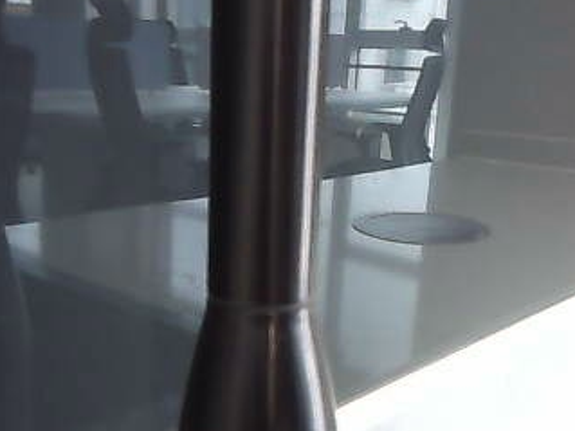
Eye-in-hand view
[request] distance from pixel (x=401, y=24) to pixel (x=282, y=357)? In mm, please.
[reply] 220 millimeters
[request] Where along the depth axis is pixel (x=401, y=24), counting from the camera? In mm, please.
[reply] 358 millimeters
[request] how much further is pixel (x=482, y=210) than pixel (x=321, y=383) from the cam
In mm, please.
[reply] 255 millimeters
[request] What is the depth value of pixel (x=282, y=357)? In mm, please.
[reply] 176 millimeters
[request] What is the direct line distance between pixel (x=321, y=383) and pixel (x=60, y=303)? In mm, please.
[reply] 96 millimeters
